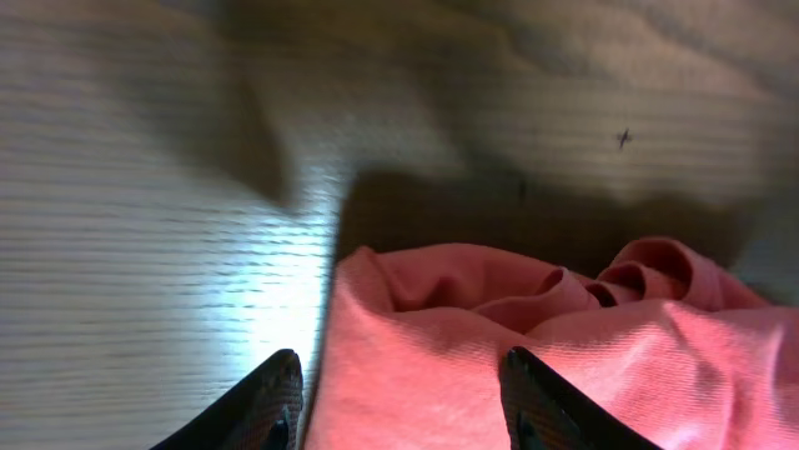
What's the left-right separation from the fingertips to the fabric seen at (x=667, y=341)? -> 7.1 centimetres right
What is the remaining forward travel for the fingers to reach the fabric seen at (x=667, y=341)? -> 1.2 centimetres
